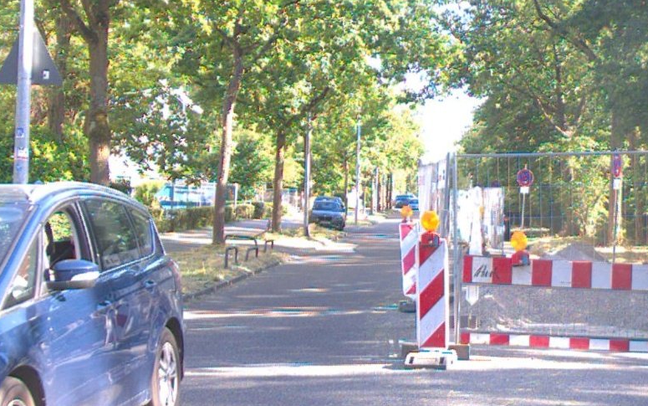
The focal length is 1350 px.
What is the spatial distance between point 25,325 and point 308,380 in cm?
517

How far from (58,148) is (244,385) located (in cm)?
2850

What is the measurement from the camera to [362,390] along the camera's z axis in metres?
11.3

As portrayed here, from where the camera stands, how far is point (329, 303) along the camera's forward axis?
21436 mm

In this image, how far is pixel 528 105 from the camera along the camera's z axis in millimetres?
62420

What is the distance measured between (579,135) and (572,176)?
2.34m

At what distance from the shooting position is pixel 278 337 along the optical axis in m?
16.0

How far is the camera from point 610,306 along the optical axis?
59.5 feet

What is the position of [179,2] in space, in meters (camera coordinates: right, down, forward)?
(-2.62, -3.47, 24.88)

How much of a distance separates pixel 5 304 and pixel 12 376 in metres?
0.44

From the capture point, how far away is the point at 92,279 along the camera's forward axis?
25.9ft

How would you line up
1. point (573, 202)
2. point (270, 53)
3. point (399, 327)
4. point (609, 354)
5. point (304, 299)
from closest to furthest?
point (609, 354) < point (399, 327) < point (304, 299) < point (270, 53) < point (573, 202)

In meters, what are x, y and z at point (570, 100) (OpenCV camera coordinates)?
(11.28, -4.44, 61.06)

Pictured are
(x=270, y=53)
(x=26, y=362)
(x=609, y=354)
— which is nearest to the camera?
(x=26, y=362)

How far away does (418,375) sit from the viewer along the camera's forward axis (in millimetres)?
12177

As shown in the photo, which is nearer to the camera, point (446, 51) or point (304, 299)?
point (304, 299)

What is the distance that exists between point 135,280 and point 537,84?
50337 millimetres

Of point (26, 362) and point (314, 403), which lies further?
point (314, 403)

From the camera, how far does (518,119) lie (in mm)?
65334

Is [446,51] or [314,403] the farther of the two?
[446,51]

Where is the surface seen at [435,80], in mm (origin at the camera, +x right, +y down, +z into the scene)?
(4055, -4261, 49191)

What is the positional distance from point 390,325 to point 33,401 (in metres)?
10.5

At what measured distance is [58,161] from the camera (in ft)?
127
